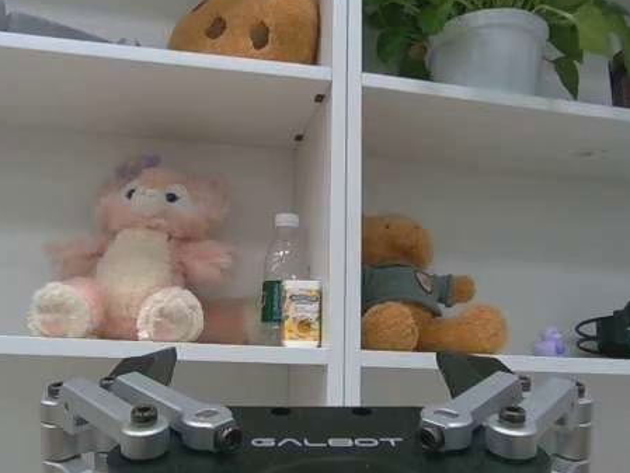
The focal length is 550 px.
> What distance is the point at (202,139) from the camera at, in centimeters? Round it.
87 centimeters
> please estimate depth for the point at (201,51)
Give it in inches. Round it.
31 inches
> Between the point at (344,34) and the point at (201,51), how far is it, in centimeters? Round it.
22 centimeters
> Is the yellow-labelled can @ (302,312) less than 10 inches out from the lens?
nope
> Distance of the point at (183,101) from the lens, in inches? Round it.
29 inches
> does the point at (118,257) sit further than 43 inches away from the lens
nope
